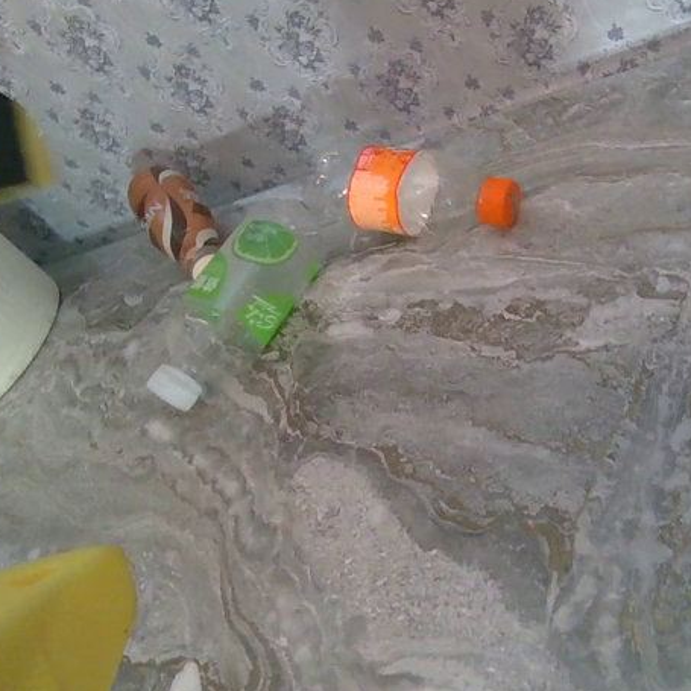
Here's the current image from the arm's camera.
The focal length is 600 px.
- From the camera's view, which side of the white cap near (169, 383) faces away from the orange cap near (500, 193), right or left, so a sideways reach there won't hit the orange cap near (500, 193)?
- left
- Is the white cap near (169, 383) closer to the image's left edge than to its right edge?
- yes
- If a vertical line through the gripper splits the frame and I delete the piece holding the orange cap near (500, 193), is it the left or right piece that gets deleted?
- right
